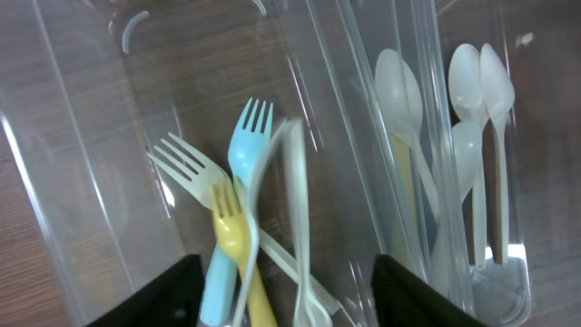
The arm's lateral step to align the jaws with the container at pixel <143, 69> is 100 mm to the left.
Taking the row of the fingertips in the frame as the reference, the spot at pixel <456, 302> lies below it.
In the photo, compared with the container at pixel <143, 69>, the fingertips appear lower.
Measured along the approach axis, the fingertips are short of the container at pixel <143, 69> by 136 mm.
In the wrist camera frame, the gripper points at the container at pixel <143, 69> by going up.
